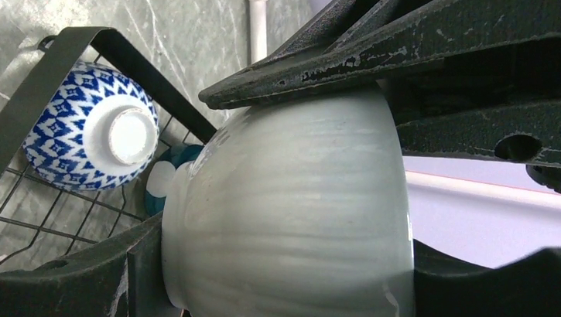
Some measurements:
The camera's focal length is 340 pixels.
please estimate depth for pixel (508, 181)
64.9 cm
Measure how far pixel (311, 202) and pixel (496, 134) are from each other.
5.0 cm
From the camera's point of view, is pixel (502, 202) or pixel (322, 195) farther away?
pixel (502, 202)
Depth reading at pixel (100, 194)?
35.0 cm
Which is farther out, pixel (146, 137) or pixel (496, 134)?
pixel (146, 137)
What depth would a depth sensor at the camera report for pixel (311, 202)?
7.6 cm
